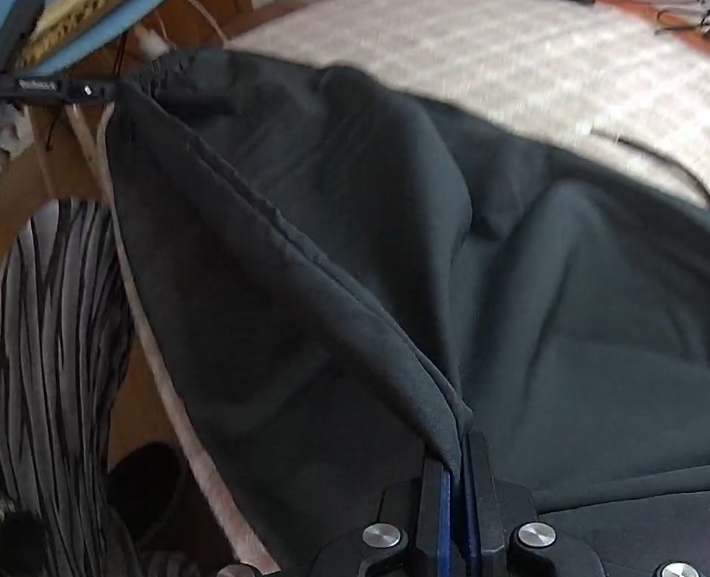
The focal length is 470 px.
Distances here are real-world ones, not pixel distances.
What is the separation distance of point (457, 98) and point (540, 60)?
0.10 meters

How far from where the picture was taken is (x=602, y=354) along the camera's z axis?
19.0 cm

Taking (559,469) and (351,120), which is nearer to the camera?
(559,469)

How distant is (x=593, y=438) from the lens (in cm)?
16.8

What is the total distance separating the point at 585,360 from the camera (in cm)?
19.1

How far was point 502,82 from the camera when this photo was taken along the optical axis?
0.34 meters

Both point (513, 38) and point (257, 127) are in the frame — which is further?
point (513, 38)

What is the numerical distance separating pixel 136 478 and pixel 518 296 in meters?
0.55

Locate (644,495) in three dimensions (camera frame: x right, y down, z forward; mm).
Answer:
(111, 82, 147)

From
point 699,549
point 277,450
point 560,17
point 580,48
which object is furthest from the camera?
point 560,17

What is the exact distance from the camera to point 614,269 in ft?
0.69

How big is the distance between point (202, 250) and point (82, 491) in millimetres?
206

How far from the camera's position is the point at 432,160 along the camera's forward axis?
25.5 centimetres

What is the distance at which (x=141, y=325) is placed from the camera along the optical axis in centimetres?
27.0

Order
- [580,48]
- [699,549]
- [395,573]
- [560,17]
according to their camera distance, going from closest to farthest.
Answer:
[395,573]
[699,549]
[580,48]
[560,17]

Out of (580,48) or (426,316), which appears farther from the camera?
(580,48)

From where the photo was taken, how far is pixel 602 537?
13.9 centimetres

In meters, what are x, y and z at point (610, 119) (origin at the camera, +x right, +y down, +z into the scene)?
(0.180, -0.129, 0.292)

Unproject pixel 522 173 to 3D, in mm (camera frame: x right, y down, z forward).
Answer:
(95, -68, 255)

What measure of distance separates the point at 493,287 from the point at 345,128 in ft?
0.51

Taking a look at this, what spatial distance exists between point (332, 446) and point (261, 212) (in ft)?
0.33

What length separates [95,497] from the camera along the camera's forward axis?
30.2 centimetres

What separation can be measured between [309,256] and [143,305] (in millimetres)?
162
